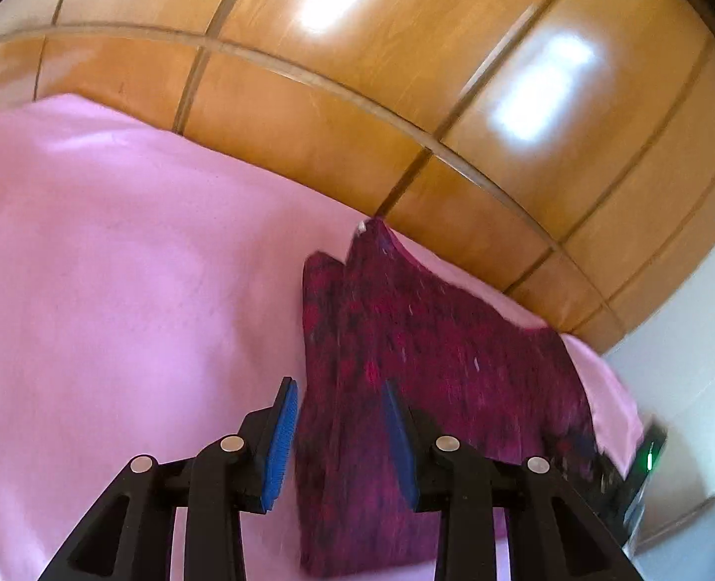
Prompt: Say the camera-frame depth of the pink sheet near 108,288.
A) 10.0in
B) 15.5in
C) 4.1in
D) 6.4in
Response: D)

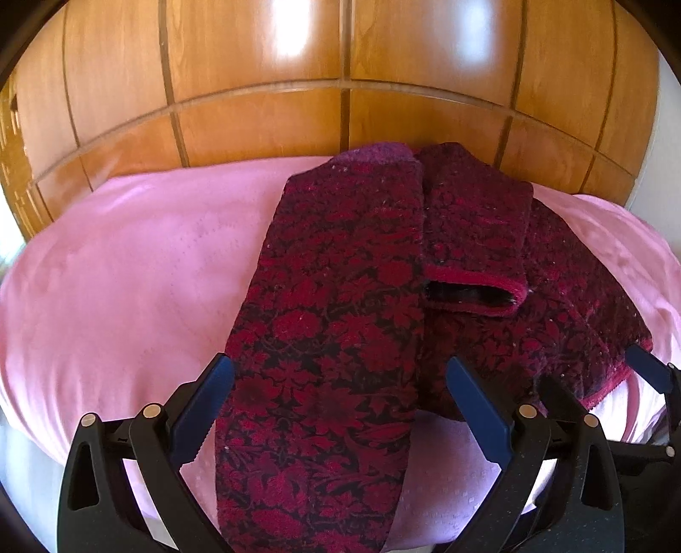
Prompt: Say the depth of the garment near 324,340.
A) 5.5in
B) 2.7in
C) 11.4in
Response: A)

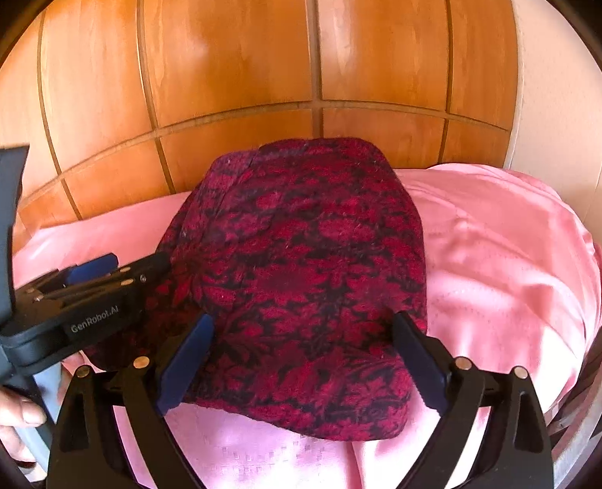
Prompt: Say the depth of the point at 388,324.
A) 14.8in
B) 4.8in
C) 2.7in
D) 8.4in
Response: B)

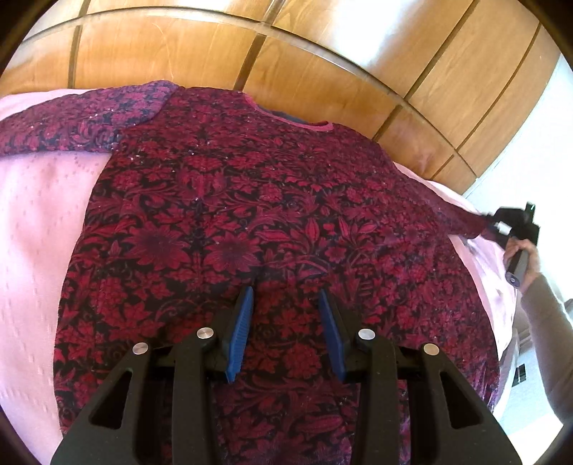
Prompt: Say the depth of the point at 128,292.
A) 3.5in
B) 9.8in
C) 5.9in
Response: A)

